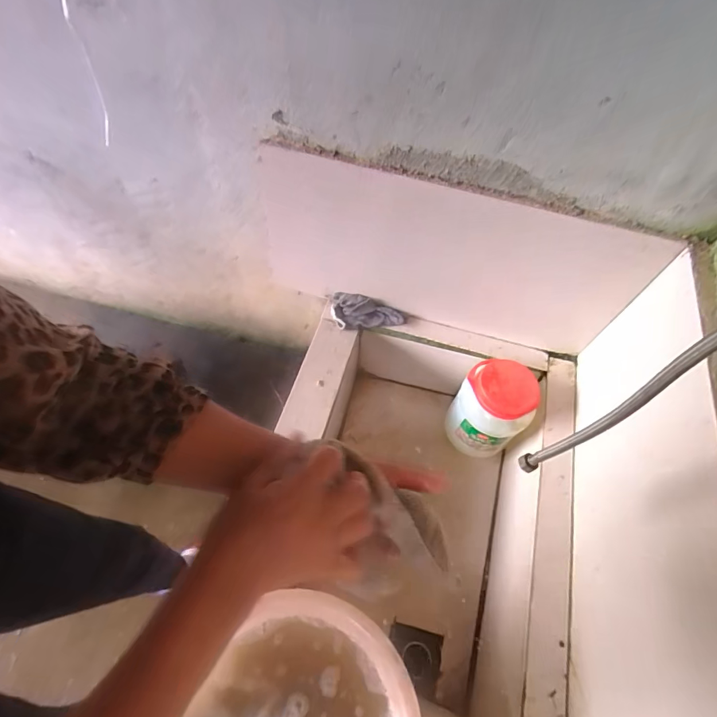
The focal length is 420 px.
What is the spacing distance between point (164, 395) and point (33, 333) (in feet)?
0.324

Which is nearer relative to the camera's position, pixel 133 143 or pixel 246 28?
pixel 246 28

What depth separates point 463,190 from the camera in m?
0.778

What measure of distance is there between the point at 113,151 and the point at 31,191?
12.56 inches

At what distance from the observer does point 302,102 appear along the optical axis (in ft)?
2.467

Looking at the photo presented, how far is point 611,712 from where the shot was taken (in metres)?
0.647

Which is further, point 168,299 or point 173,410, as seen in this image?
point 168,299

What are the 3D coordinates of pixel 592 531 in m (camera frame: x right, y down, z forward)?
(0.440, 0.326, 0.791)

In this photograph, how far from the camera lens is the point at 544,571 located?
806 millimetres

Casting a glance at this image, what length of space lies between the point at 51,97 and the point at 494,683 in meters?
1.468

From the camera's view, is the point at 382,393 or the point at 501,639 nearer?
the point at 501,639

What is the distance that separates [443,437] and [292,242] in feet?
2.178

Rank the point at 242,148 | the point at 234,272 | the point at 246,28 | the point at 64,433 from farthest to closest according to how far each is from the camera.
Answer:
1. the point at 234,272
2. the point at 242,148
3. the point at 246,28
4. the point at 64,433

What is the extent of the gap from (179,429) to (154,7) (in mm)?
726

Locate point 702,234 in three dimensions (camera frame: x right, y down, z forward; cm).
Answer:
(61.2, -22.0, 74.7)

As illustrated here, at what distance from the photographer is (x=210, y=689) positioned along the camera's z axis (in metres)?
0.622

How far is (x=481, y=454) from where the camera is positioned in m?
1.082

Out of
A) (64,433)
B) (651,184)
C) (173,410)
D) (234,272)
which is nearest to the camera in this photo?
(64,433)

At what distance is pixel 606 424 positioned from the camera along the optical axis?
0.463 meters

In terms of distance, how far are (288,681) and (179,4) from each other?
3.416 ft

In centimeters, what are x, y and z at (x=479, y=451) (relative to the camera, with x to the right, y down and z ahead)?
(30.9, 23.8, 107.0)

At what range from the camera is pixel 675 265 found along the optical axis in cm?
78.2

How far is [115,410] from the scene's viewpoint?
0.310 meters
